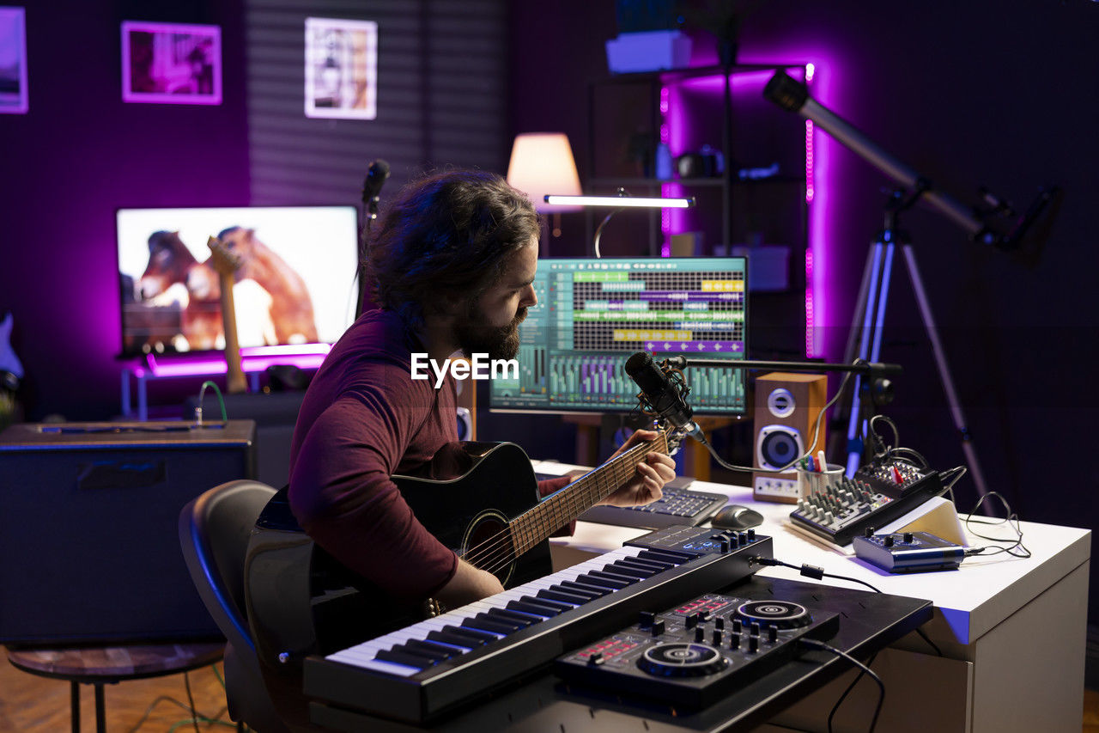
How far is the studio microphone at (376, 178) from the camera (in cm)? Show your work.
Edges: (380, 159), (368, 203)
Physical size across the view ~ 10.6 cm
Size in pixels = sqrt((380 - 368)**2 + (203 - 159)**2) = 46 px
Focal length ~ 1040 px
Distance from the camera = focal length * physical size / size in pixels = 1040 * 10.6 / 46 = 239.7 cm
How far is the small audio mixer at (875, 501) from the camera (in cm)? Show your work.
Edges: (815, 534), (937, 472)
Physical size across the view ~ 25.7 cm
Size in pixels = sqrt((937 - 815)**2 + (534 - 472)**2) = 137 px
Distance from the camera = focal length * physical size / size in pixels = 1040 * 25.7 / 137 = 195.1 cm
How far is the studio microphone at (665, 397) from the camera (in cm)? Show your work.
Edges: (645, 351), (678, 431)
Physical size across the view ~ 15.7 cm
Size in pixels = sqrt((678 - 645)**2 + (431 - 351)**2) = 87 px
Distance from the camera = focal length * physical size / size in pixels = 1040 * 15.7 / 87 = 187.7 cm
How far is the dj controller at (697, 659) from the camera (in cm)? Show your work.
Edges: (557, 668), (838, 618)
Physical size across the view ~ 31.9 cm
Size in pixels = sqrt((838 - 557)**2 + (668 - 618)**2) = 285 px
Distance from the camera = focal length * physical size / size in pixels = 1040 * 31.9 / 285 = 116.4 cm
